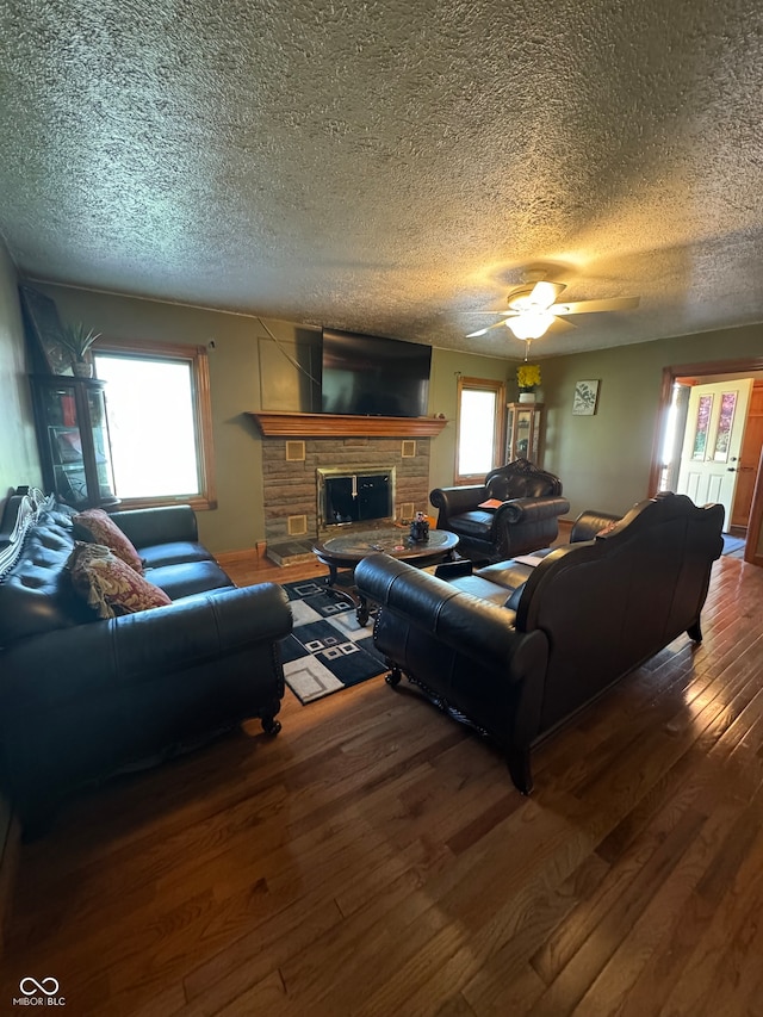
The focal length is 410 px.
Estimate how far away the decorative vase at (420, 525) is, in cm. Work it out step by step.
Opposite edges: (419, 511), (419, 543)
Physical span ≈ 26.1 cm
Apparent span = 543 - 511 = 32 px
Distance = focal length · physical span / apparent span = 410 · 26.1 / 32 = 334.4 cm
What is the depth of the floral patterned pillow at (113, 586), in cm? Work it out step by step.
Opposite edges: (76, 543), (159, 607)
Physical span ≈ 39.5 cm
Apparent span = √((159 - 76)² + (607 - 543)²) = 105 px
Distance = focal length · physical span / apparent span = 410 · 39.5 / 105 = 154.2 cm
